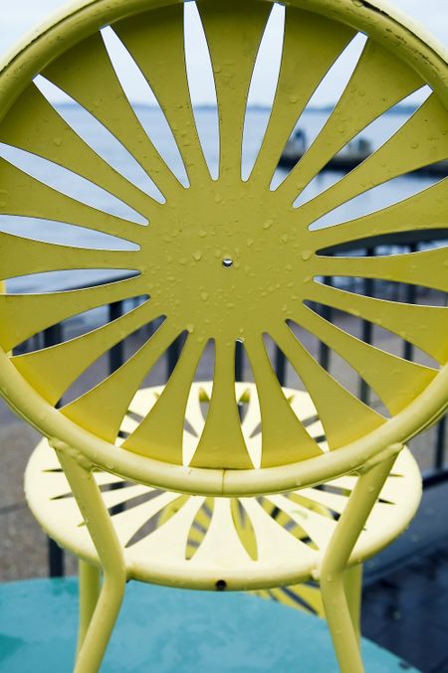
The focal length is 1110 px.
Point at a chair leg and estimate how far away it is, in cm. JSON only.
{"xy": [87, 597], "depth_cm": 122.2}
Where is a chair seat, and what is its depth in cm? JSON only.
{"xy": [216, 520], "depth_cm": 117.1}
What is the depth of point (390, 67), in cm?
87.7
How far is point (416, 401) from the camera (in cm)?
96.3
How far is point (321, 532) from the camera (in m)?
1.13
